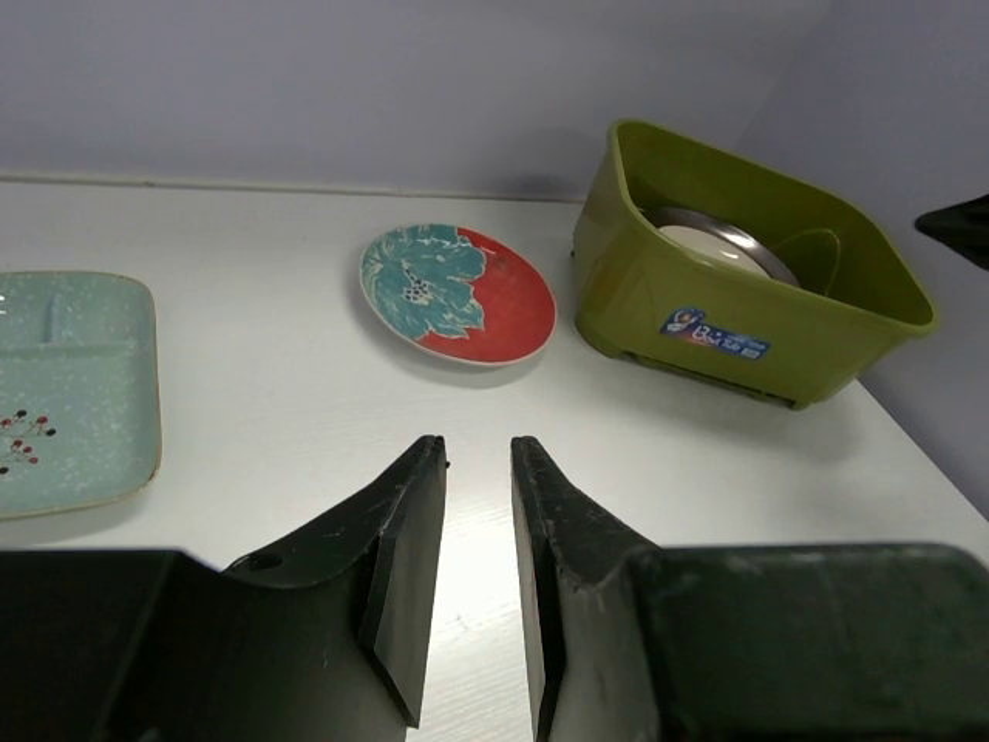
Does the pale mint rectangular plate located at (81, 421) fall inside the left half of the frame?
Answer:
yes
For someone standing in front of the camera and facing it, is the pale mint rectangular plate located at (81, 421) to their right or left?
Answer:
right
